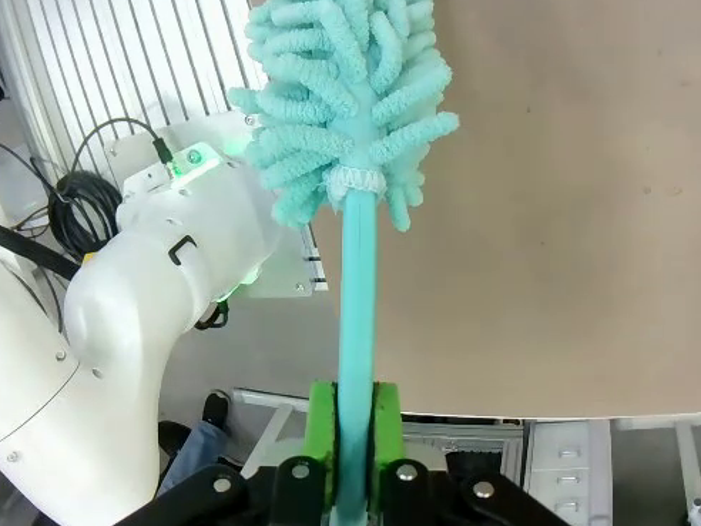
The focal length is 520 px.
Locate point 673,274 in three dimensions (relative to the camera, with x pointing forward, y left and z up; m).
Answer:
(0.339, -0.242, -0.008)

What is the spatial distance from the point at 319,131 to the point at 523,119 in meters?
0.231

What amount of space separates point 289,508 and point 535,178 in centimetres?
30.6

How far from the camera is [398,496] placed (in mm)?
97

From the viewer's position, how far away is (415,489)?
0.099 metres

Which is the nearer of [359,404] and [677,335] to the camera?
[359,404]

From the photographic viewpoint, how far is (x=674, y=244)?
1.074ft

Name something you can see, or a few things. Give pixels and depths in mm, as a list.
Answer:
- duster handle [358,307]: 136 mm

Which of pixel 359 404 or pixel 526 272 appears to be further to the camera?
pixel 526 272

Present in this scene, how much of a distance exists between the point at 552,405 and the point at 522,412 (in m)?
0.031

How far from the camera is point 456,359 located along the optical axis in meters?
0.455

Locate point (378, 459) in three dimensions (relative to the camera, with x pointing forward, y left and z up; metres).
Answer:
(0.112, -0.007, -0.044)

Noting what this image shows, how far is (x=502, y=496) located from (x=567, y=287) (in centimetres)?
31.6

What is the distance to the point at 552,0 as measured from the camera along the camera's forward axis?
0.905ft

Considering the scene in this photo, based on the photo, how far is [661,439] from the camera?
1335 millimetres

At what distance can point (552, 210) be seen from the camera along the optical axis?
0.351 m

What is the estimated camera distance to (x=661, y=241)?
33.0 cm
